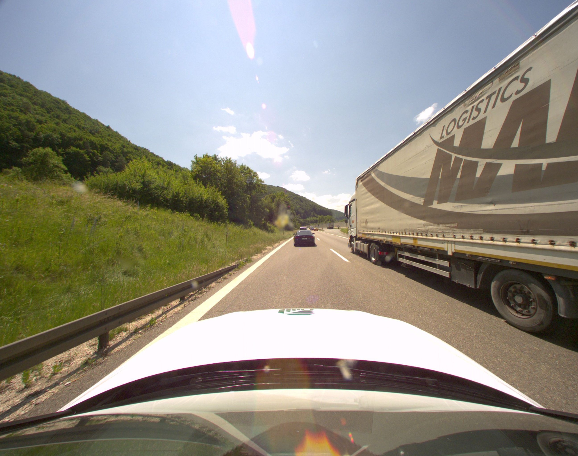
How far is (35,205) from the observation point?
26.6 feet

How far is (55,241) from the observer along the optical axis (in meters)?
6.68

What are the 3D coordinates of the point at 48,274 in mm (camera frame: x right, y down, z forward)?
(-6134, 1193, 5431)

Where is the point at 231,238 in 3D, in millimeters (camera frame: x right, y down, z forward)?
(-5971, 1141, 20943)

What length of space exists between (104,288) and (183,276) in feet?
5.68

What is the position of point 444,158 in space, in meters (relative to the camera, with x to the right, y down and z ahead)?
(3.19, -1.42, 4.57)

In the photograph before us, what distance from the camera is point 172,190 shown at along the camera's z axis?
24.4 meters

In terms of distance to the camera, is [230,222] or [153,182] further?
[230,222]

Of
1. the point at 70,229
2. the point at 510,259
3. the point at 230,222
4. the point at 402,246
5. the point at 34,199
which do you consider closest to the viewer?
the point at 510,259

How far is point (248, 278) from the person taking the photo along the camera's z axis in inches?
271

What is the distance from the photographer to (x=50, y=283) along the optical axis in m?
5.12

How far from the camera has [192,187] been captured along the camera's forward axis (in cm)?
2595

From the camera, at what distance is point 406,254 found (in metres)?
6.35

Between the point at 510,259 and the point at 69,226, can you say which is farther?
the point at 69,226

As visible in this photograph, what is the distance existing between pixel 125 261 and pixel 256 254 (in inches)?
306

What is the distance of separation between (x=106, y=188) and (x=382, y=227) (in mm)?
23287

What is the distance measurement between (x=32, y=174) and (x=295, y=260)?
65677 millimetres

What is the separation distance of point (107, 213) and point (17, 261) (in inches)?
249

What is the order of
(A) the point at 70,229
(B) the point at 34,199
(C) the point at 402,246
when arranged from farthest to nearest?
(B) the point at 34,199 → (A) the point at 70,229 → (C) the point at 402,246

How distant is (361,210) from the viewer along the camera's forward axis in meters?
10.4

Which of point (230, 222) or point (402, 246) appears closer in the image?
point (402, 246)

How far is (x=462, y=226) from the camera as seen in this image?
4.07 meters

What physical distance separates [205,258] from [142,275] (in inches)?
141
